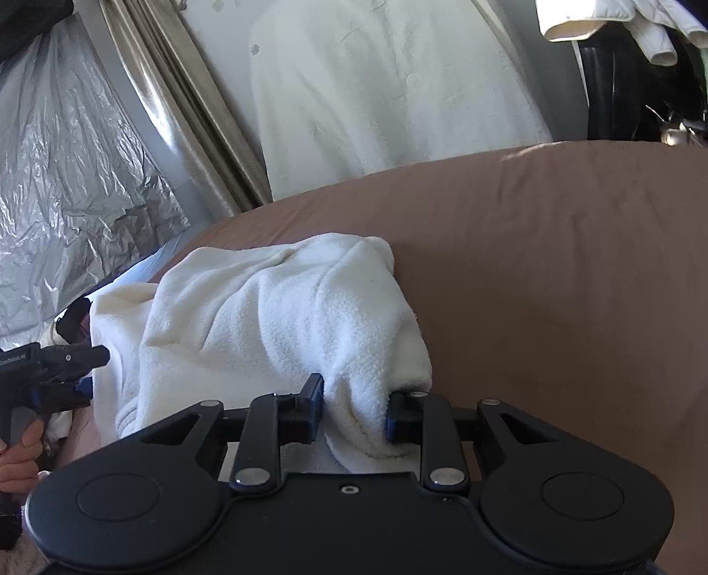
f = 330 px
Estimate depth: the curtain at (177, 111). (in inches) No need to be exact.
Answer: 41
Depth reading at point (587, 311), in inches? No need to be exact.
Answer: 8
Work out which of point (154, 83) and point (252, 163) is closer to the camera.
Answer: point (154, 83)
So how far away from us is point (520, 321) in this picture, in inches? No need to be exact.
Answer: 9
